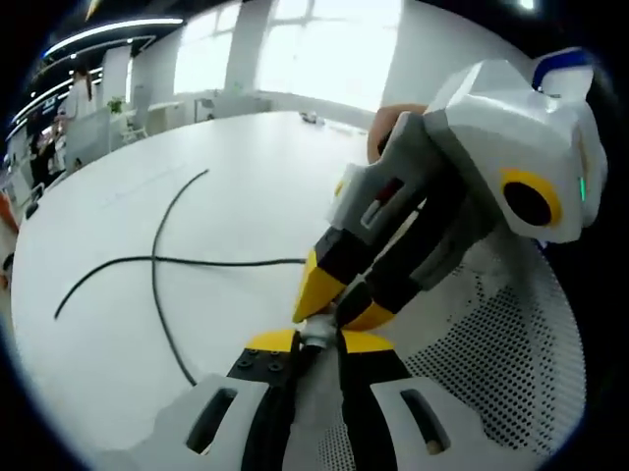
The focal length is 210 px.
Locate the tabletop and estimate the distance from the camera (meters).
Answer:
[247, 177], 0.532 meters

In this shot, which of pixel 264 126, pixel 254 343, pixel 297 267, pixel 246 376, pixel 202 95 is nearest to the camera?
pixel 246 376

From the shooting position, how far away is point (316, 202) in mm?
494

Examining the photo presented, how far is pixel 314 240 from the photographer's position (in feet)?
1.26

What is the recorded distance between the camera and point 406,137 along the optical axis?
76 mm

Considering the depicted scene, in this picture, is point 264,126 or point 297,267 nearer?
point 297,267

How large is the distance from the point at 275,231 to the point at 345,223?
1.002ft

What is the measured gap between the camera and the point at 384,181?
8.6 centimetres

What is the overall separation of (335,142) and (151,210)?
94.0cm

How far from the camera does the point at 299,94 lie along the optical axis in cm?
210.4

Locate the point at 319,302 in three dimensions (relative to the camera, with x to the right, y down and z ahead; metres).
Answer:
(0.001, 0.035, 0.108)

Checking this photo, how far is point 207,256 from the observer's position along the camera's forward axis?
0.987ft

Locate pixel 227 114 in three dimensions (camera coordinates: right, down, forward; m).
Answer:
(-0.680, -0.930, 1.264)

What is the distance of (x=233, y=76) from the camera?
212.3 centimetres

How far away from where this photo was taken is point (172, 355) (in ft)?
0.56

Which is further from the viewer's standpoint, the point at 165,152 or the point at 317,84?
the point at 317,84

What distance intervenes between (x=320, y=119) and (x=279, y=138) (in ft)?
2.33

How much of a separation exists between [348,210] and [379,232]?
18mm
